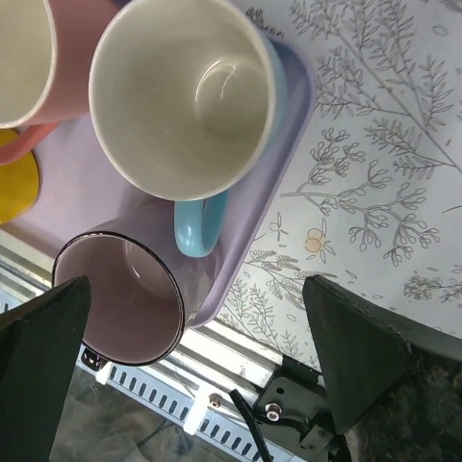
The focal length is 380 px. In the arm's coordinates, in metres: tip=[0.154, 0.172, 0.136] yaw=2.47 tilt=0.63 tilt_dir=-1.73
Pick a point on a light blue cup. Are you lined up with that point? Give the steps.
Light blue cup: at (190, 98)
Where the gripper would land if lowered vertically: (260, 205)
Error right in the image ≈ -0.043 m
Error up in the image ≈ 0.069 m
Image right, in the arm's axes = (cos(yaw), sin(yaw)) = (cos(2.47), sin(2.47)) = (-0.783, 0.622)
Image up, in the arm's axes = (-sin(yaw), cos(yaw)) = (-0.622, -0.783)
Move = error right · image right + error up · image up = -0.043 · (-0.783, 0.622) + 0.069 · (-0.622, -0.783) = (-0.009, -0.081) m
Goal = tip + move = (0.154, 0.172) + (-0.009, -0.081) = (0.145, 0.091) m
Distance to move = √((-0.009)² + (-0.081)²) = 0.081 m
Lined up (within 0.02 m)? 0.081 ≥ 0.02, so no
